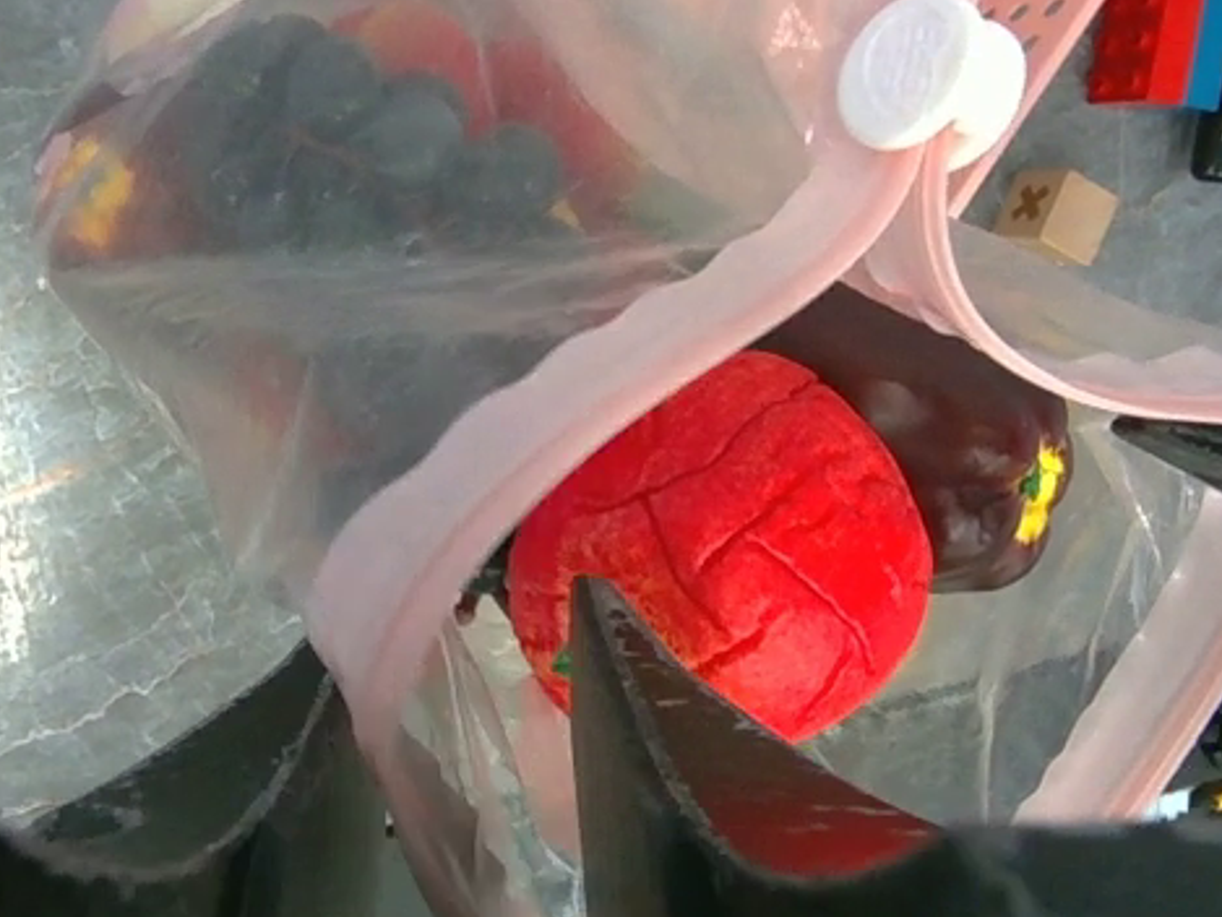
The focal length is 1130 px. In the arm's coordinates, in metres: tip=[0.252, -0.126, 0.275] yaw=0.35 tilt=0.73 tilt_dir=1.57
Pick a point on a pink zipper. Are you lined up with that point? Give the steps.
Pink zipper: at (600, 389)
Going straight down, the gripper lands at: (268, 362)
Gap right in the image ~ 0.004 m
Gap up in the image ~ 0.032 m (measured in the arm's xy plane; from this camera angle, the point appears below the landing spot)
Image right, in the arm's axes = (cos(yaw), sin(yaw)) = (cos(0.35), sin(0.35)) = (0.939, 0.343)
Image up, in the arm's axes = (-sin(yaw), cos(yaw)) = (-0.343, 0.939)
Move = gap right * image right + gap up * image up = 0.004 * (0.939, 0.343) + 0.032 * (-0.343, 0.939) = (-0.007, 0.031) m
New position = tip + move = (0.252, -0.126) + (-0.007, 0.031) = (0.245, -0.095) m
Length of the move = sqrt((-0.007)**2 + 0.031**2) = 0.032 m
Lined up (within 0.02 m)? 0.032 >= 0.02, so no
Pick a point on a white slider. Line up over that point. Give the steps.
White slider: at (931, 69)
Going straight down, the gripper lands at: (268, 362)
Gap right in the image ~ 0.036 m
Gap up in the image ~ 0.063 m
Image right, in the arm's axes = (cos(yaw), sin(yaw)) = (cos(0.35), sin(0.35)) = (0.939, 0.343)
Image up, in the arm's axes = (-sin(yaw), cos(yaw)) = (-0.343, 0.939)
Move = gap right * image right + gap up * image up = 0.036 * (0.939, 0.343) + 0.063 * (-0.343, 0.939) = (0.012, 0.072) m
New position = tip + move = (0.252, -0.126) + (0.012, 0.072) = (0.264, -0.054) m
Length of the move = sqrt(0.012**2 + 0.072**2) = 0.073 m
Lined up before the move (within 0.02 m)? 0.073 >= 0.02, so no
